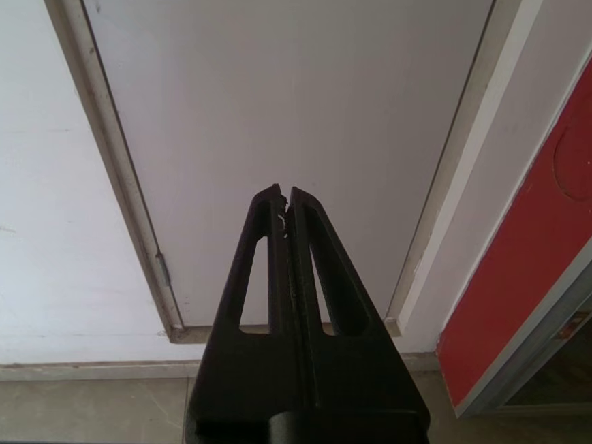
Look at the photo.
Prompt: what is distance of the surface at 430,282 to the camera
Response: 955 mm

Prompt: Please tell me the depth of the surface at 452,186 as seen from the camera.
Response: 788 mm

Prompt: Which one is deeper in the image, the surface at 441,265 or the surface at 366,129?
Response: the surface at 441,265

